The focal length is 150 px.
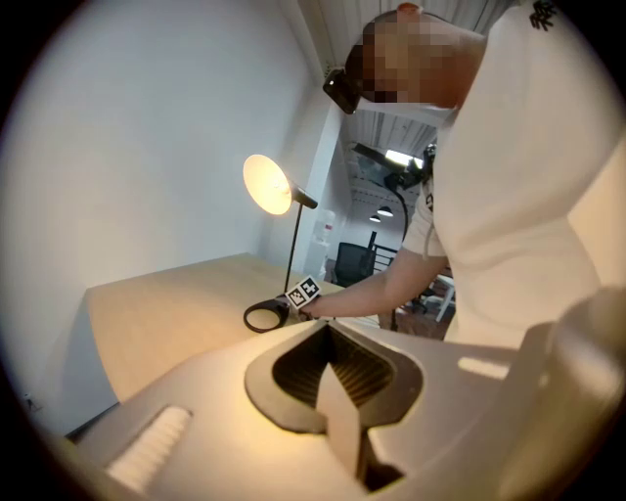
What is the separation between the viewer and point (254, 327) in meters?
0.410

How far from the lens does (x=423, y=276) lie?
0.307 metres

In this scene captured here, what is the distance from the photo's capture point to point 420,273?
1.008 feet

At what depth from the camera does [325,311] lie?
1.370 feet

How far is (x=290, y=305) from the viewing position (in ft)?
1.700

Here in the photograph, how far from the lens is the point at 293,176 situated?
113.1cm

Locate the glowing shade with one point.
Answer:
(268, 184)

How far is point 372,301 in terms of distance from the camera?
1.213 ft

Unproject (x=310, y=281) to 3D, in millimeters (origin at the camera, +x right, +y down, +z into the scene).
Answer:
(-16, 107, 477)

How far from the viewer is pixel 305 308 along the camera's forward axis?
1.463 ft
